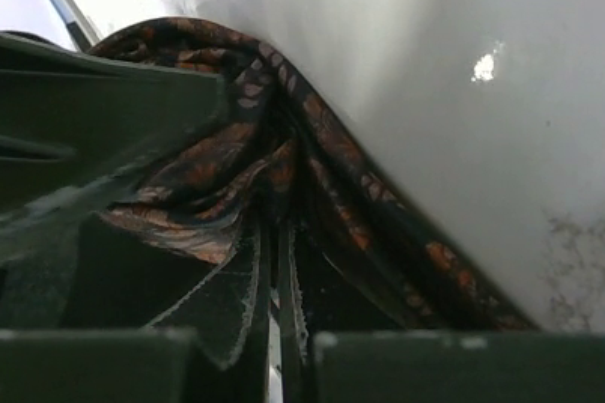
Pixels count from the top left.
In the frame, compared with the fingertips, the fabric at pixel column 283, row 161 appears higher.
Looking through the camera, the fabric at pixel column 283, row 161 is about 13 cm away.
